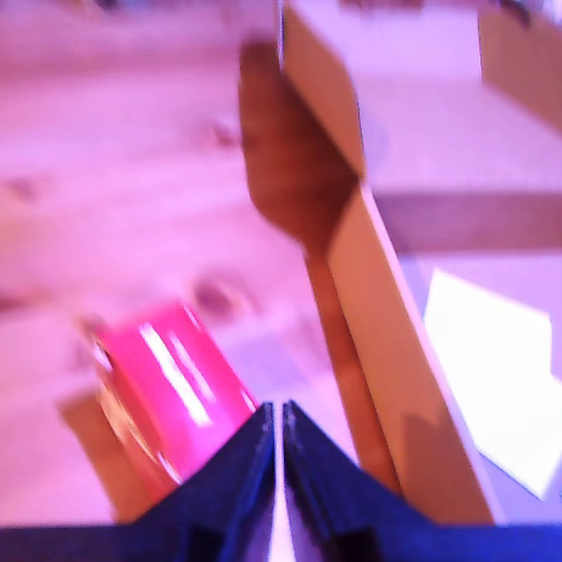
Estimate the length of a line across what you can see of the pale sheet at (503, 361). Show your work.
Actual size ≈ 12.6 cm
Endpoints: (471, 284), (552, 476)
Size in the image = sqrt((552 - 471)^2 + (476 - 284)^2) = 208 px
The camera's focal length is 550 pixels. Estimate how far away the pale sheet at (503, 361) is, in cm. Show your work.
Distance from the camera = focal length * actual size / size in the image = 550 * 12.6 / 208 = 33.3 cm
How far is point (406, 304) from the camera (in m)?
0.256
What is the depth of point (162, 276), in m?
0.328
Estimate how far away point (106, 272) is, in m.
0.321
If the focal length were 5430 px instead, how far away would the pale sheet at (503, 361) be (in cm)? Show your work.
Distance from the camera = focal length * actual size / size in the image = 5430 * 12.6 / 208 = 328.9 cm
